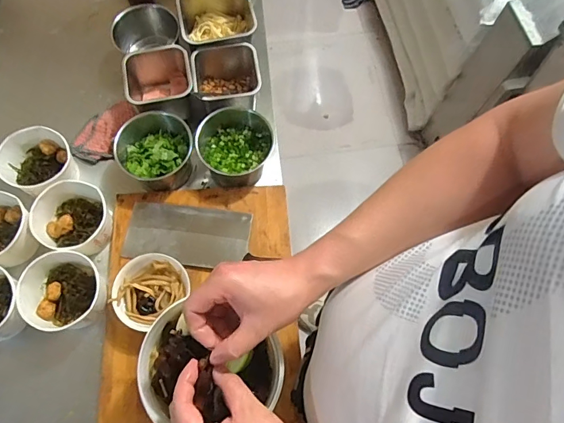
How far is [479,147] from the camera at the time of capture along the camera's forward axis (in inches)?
15.71

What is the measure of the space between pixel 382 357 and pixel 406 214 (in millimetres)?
145

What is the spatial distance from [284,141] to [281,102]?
0.299 m

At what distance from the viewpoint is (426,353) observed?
0.938 feet

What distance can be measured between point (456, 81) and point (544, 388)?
1.465 meters

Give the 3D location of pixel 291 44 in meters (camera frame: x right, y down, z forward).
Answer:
(0.044, -0.808, 2.013)

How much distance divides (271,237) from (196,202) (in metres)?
0.146

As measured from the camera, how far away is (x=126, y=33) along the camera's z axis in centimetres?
80.8

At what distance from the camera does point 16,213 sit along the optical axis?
2.160 feet

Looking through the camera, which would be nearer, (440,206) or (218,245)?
(440,206)

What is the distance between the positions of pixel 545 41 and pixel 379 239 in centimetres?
101.9

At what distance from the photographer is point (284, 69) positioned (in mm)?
2000

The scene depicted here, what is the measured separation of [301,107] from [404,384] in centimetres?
174.4

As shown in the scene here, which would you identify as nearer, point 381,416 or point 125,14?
point 381,416

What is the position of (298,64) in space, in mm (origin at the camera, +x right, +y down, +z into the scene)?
(77, -711, 2010)

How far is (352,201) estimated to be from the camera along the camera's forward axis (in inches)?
67.62

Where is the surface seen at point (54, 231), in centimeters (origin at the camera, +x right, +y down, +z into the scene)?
(-37.4, 3.4, 65.5)

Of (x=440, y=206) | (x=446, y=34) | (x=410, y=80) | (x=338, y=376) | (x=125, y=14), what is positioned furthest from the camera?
(x=410, y=80)

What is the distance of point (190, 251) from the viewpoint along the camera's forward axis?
26.59 inches

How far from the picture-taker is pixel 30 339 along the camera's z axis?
650mm

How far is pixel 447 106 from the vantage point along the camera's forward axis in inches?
62.95

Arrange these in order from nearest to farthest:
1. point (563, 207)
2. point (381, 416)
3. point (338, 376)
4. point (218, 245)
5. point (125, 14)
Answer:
point (563, 207)
point (381, 416)
point (338, 376)
point (218, 245)
point (125, 14)

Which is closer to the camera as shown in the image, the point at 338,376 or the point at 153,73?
the point at 338,376
